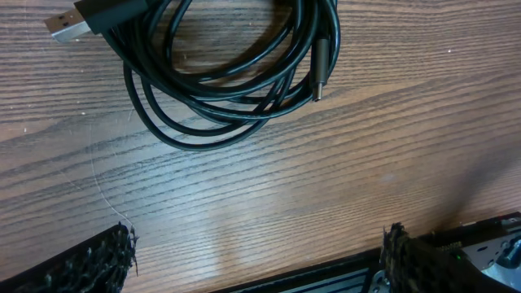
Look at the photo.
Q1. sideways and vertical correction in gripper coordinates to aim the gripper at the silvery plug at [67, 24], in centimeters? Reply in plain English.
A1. Aligning the claw with the silvery plug at [67, 24] in the gripper's frame takes 7.4 cm left and 7.0 cm up.

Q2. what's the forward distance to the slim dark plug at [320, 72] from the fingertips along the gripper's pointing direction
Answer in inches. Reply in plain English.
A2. In the gripper's forward direction, the gap from the tips to the slim dark plug at [320, 72] measures 2.2 in.

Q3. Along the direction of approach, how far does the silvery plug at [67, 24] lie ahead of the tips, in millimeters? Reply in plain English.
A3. For the fingertips to be even with the silvery plug at [67, 24], the arm must advance 40 mm.

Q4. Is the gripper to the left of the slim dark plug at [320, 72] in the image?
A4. Yes

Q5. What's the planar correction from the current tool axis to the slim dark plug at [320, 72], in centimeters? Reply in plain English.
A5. The in-plane displacement from the gripper axis to the slim dark plug at [320, 72] amounts to 2.8 cm right and 4.9 cm up.

